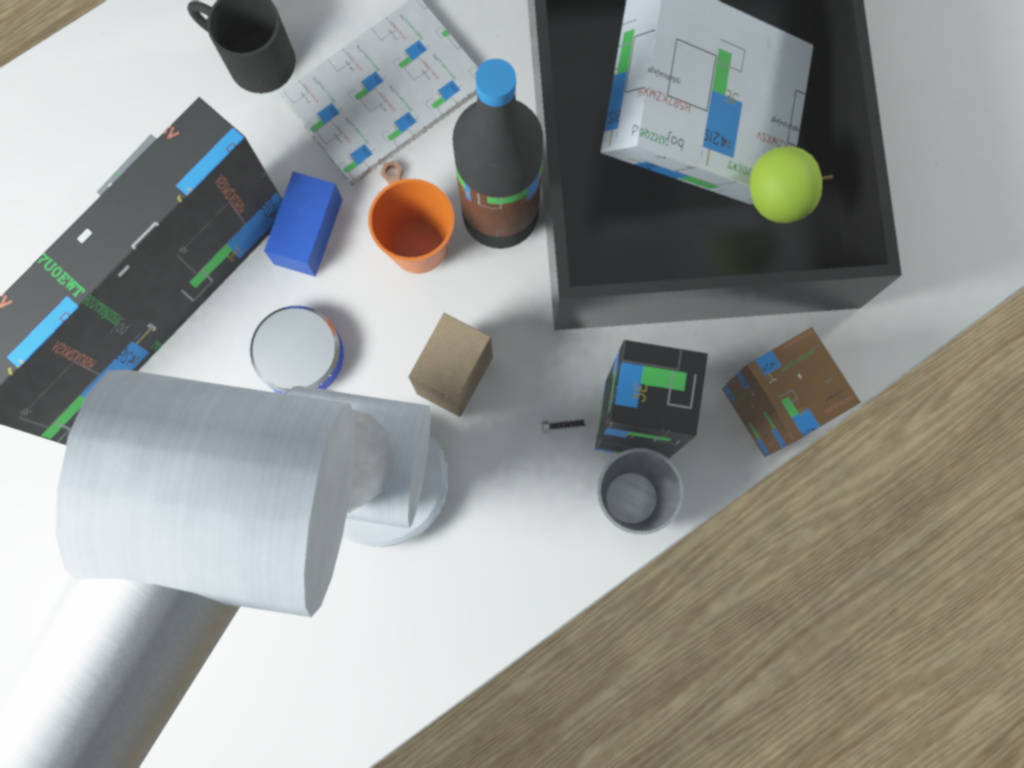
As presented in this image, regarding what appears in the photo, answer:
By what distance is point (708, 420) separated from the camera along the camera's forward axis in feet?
3.567

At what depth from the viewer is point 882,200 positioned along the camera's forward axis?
1001mm

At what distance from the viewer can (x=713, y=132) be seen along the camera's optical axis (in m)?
1.025

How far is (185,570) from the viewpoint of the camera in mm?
476

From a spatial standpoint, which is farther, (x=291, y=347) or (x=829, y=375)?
(x=291, y=347)

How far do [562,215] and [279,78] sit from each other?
344 millimetres

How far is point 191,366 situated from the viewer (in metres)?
1.097

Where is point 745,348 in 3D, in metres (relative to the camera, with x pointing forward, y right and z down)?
(1.100, 0.226, -0.034)

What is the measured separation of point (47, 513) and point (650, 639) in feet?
3.601

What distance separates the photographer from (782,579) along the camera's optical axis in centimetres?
190.5

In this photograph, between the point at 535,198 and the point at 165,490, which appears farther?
the point at 535,198

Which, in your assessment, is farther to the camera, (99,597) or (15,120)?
(15,120)

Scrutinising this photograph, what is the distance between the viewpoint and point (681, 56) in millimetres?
1000

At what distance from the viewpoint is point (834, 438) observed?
1947 mm

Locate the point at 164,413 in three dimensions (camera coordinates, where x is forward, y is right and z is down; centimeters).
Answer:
(48.0, -14.7, 1.2)

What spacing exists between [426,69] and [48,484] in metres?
0.546

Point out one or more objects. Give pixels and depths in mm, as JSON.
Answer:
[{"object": "mug", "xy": [246, 36], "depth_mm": 1154}, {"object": "bottle", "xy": [498, 160], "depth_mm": 914}]

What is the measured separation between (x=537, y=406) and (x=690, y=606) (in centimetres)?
92.2
